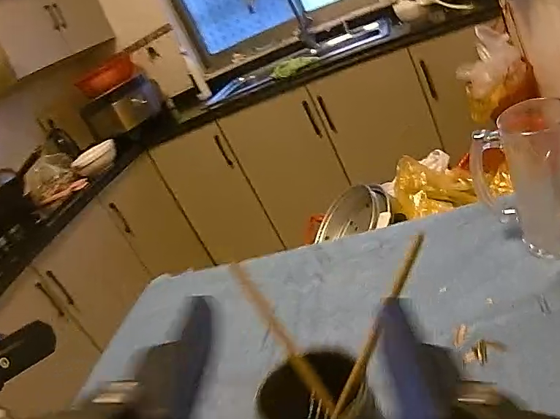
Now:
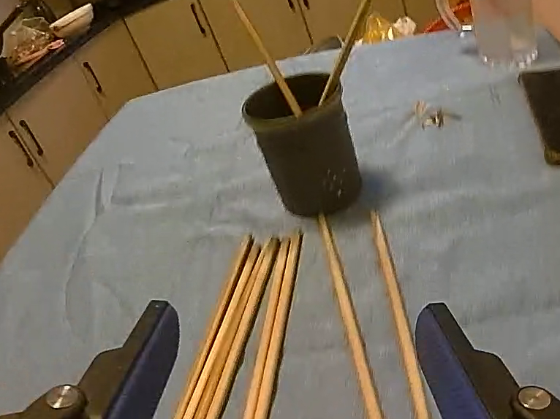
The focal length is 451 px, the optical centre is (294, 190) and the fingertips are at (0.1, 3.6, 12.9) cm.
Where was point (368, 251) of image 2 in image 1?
out of view
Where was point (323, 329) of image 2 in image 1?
out of view
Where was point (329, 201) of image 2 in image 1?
out of view
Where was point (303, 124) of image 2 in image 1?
out of view
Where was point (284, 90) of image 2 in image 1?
[303, 375]
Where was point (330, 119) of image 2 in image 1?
out of view
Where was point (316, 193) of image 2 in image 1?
out of view
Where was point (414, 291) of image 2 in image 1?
out of view
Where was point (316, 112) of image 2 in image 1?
out of view
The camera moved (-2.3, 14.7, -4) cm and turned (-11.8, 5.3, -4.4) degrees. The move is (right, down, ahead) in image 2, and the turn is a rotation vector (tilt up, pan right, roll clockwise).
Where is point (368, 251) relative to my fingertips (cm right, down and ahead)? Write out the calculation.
Same point in image 1: out of view, so can't triangulate
Depth by eye: about 32.7 cm
Right of the camera: about 5.5 cm
Down from the camera: about 4.5 cm
Offset = (right, down, depth) - fingertips = (5.5, 4.5, 32.7) - (0.1, 3.6, 12.9) = (5.4, 0.9, 19.8) cm
Would the fingertips close on that exact spot? no
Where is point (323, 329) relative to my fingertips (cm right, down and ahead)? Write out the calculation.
Same point in image 1: out of view, so can't triangulate
Depth by eye: about 28.5 cm
Right of the camera: about 1.9 cm
Down from the camera: about 9.1 cm
Offset = (right, down, depth) - fingertips = (1.9, 9.1, 28.5) - (0.1, 3.6, 12.9) = (1.8, 5.5, 15.6) cm
Would the fingertips close on that exact spot? no
